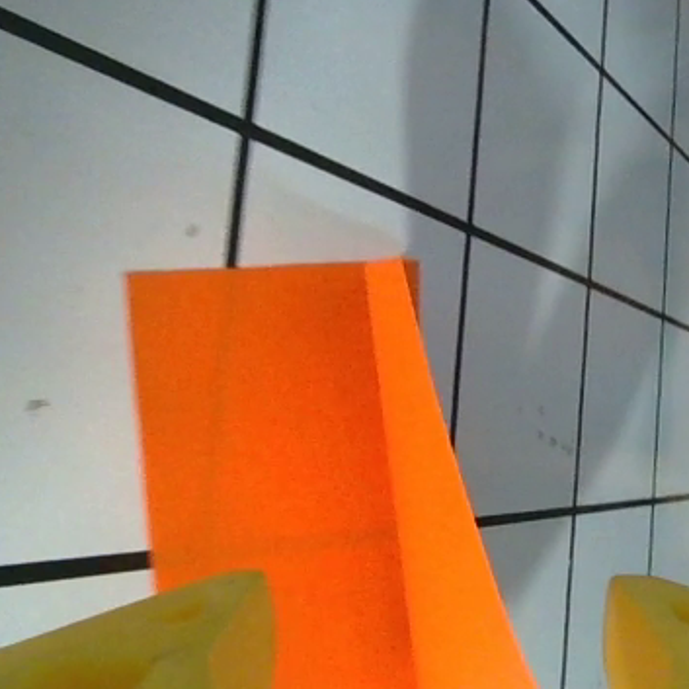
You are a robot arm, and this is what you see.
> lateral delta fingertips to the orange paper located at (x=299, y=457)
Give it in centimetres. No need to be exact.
3 left
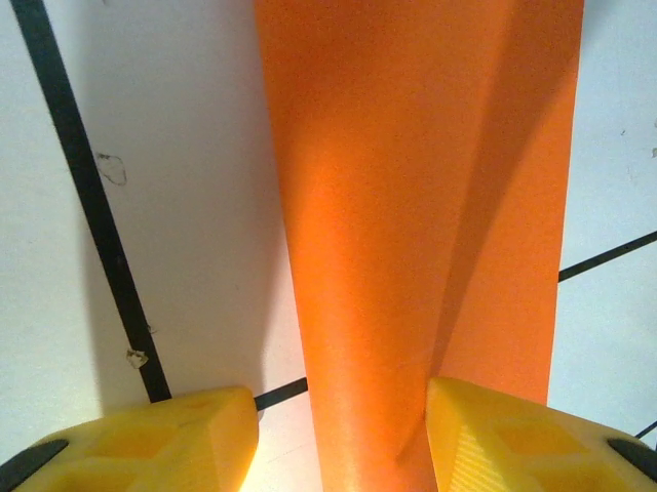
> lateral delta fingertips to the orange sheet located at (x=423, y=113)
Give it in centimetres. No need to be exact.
2 right
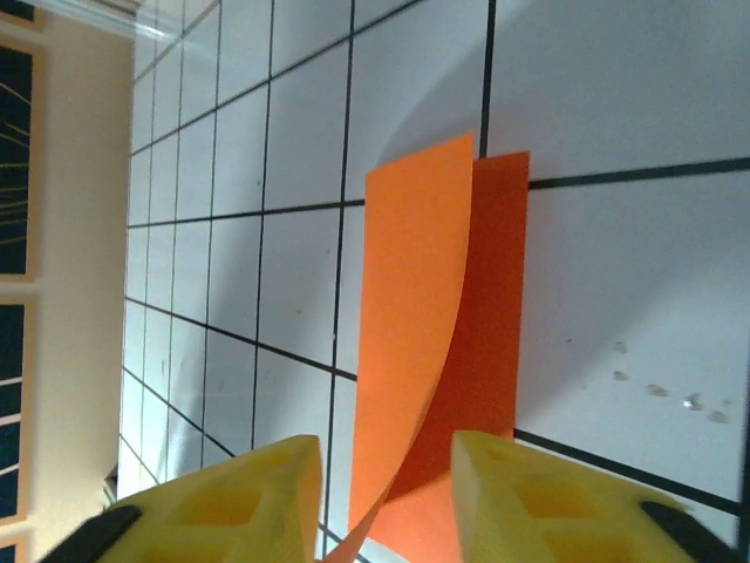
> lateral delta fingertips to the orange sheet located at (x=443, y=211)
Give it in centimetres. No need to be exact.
3 right
